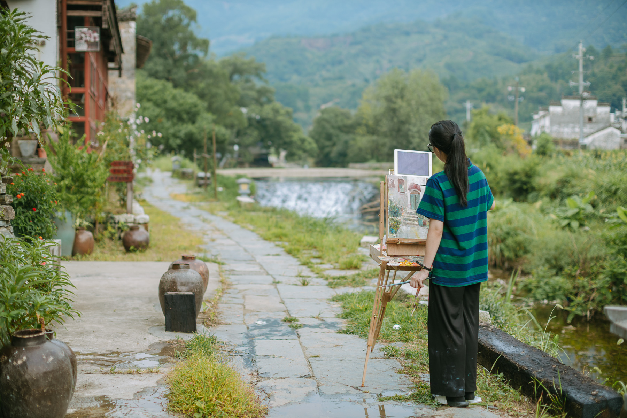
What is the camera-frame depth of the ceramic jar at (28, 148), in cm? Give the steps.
Opposite edges: (17, 142), (38, 142)
True span parallel to the image plane ~ 32.7 cm
Span in the image = 38 - 17 = 21 px
Focal length ~ 470 px
Distance = focal length * true span / span in the image = 470 * 32.7 / 21 = 731.9 cm
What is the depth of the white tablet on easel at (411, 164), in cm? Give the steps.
Opposite edges: (394, 162), (432, 164)
True span parallel to the image plane ~ 28.2 cm
Span in the image = sqrt((432 - 394)**2 + (164 - 162)**2) = 38 px
Distance = focal length * true span / span in the image = 470 * 28.2 / 38 = 348.8 cm
